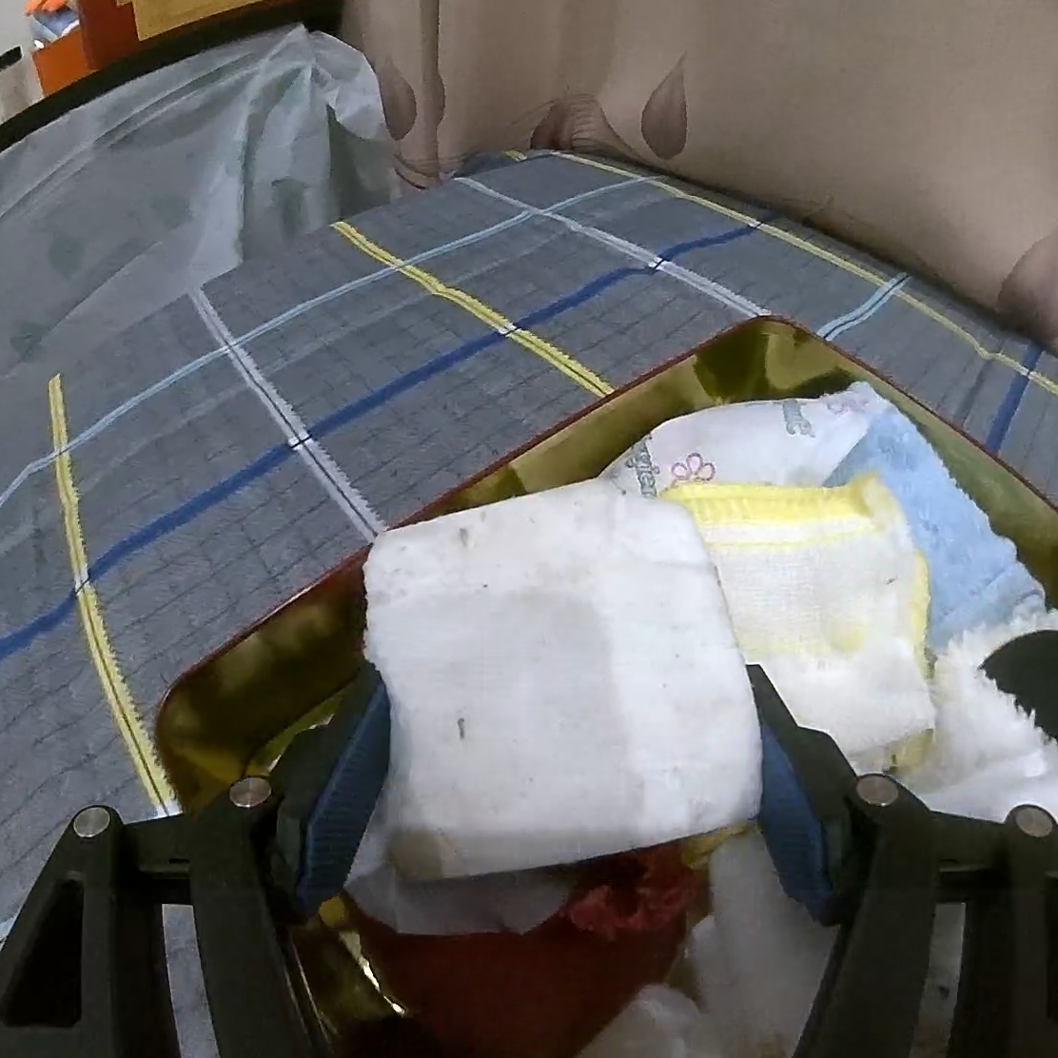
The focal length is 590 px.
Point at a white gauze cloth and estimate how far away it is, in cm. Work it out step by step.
Location: (552, 647)
Endpoints: (392, 712), (734, 638)
Span in pixels = sqrt((734 - 392)**2 + (712 - 638)**2) = 350 px
Physical span ~ 6.3 cm
Distance from the camera = focal length * physical span / span in pixels = 590 * 6.3 / 350 = 10.6 cm
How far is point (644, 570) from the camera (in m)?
0.11
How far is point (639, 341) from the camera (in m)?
0.26
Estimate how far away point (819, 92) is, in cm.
26.4
